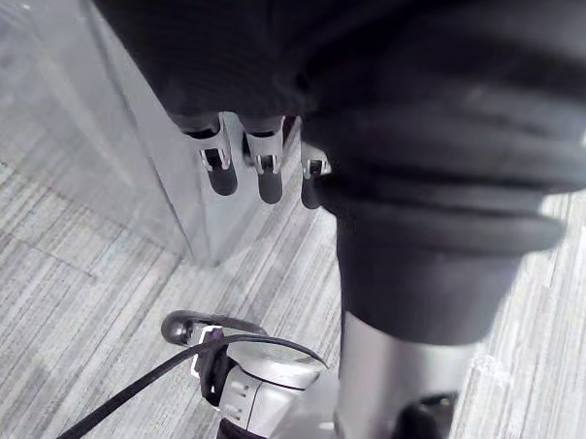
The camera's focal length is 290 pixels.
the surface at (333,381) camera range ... 0.243 m
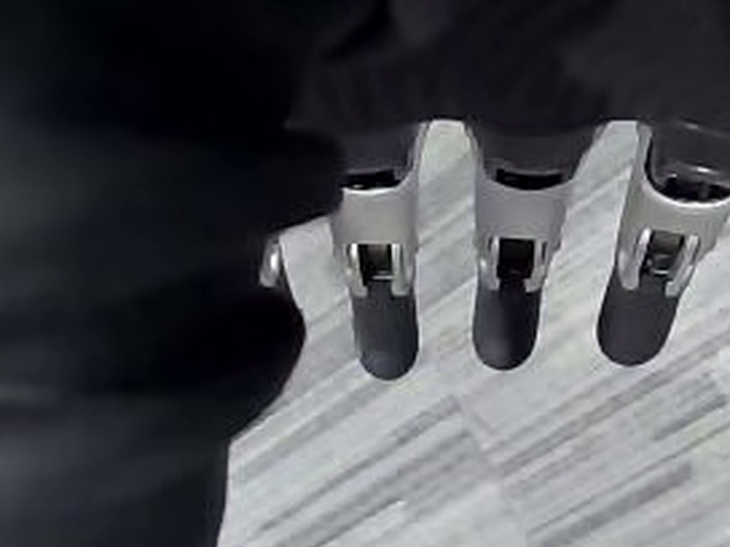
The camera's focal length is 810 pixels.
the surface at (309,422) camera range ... 0.699 m
